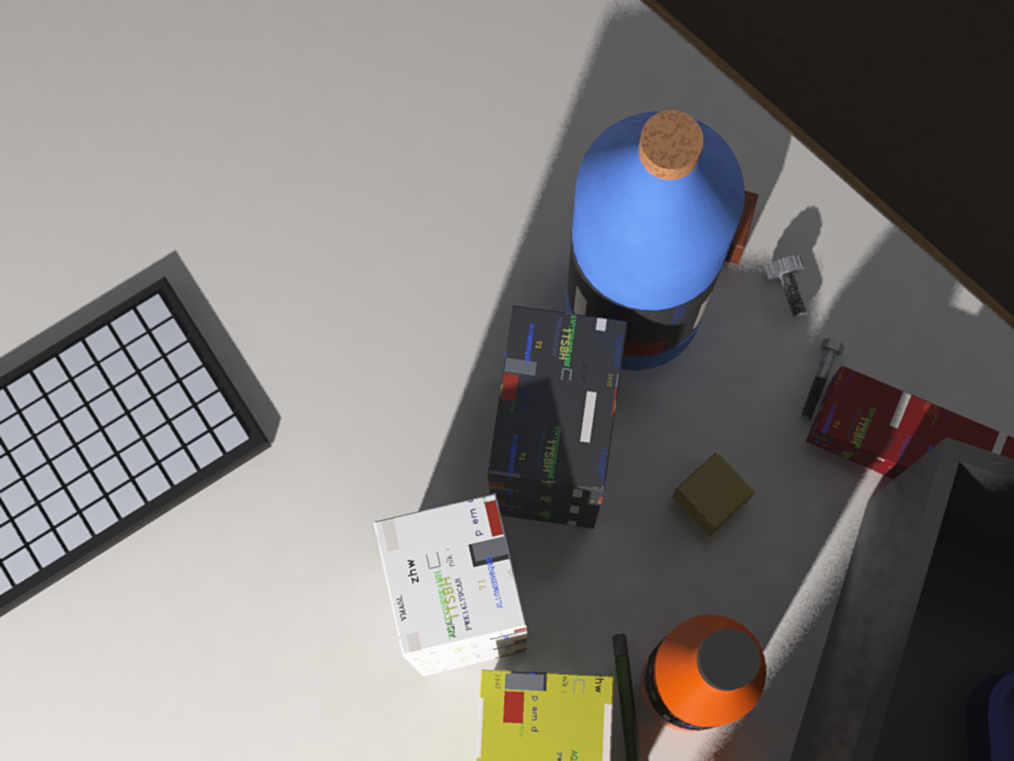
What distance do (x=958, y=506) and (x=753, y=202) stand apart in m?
0.240

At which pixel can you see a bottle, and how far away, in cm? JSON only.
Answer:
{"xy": [704, 674], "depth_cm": 90.1}

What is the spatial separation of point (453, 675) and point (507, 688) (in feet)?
0.543

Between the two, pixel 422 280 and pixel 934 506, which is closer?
pixel 934 506

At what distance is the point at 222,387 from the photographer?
3.794ft

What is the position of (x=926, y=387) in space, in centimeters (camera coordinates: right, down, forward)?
(26.7, 0.5, 116.6)

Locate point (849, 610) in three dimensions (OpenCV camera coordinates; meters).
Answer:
(0.201, 0.135, 1.076)

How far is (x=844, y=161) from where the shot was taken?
2105mm

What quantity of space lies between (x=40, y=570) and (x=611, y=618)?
35.6 centimetres

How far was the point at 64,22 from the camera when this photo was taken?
1225 millimetres

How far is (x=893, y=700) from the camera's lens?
1.122 meters

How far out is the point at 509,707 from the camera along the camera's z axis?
96.7cm

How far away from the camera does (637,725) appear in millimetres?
1118

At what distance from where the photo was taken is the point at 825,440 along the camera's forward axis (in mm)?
1133

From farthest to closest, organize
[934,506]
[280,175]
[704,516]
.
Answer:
[280,175] > [704,516] > [934,506]

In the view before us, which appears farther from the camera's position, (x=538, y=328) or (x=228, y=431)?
(x=228, y=431)

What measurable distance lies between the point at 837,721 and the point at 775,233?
34.6 centimetres

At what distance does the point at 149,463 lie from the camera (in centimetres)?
114.4
